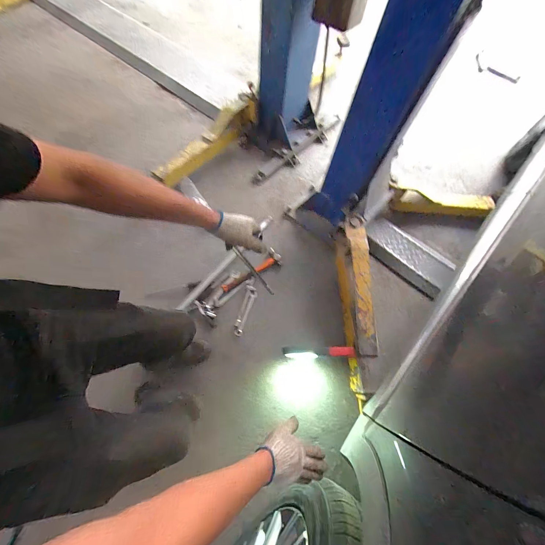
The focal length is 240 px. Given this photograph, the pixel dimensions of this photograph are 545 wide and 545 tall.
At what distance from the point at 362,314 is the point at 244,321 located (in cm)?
51.5

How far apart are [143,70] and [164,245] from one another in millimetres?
1690

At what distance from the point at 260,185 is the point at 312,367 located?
106.5 centimetres

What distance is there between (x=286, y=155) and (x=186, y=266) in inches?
37.17

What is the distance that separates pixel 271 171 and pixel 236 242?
3.829ft

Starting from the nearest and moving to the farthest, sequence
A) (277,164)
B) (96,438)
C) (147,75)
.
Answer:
(96,438) < (277,164) < (147,75)

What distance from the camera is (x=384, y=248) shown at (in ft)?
4.336

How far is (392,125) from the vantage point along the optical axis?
88.2cm

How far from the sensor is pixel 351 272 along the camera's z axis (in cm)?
110.0

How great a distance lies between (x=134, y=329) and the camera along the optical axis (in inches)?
21.13

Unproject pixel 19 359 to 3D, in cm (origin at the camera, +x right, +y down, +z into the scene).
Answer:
(-43.4, 14.9, 41.4)

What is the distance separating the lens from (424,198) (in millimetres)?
1366

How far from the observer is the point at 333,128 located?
1782mm

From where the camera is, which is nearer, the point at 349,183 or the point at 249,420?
the point at 249,420

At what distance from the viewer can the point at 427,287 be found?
1224 mm

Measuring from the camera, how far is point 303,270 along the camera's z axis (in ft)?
3.936

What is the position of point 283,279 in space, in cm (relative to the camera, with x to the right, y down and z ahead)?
(5.5, 3.5, 119.5)

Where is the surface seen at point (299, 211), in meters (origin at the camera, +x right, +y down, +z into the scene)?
(0.147, -0.331, 1.315)

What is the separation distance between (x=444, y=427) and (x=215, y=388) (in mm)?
754

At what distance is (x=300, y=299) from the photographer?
114.7 cm

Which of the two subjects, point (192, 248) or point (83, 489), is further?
point (192, 248)

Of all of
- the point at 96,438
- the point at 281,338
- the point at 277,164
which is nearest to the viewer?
the point at 96,438
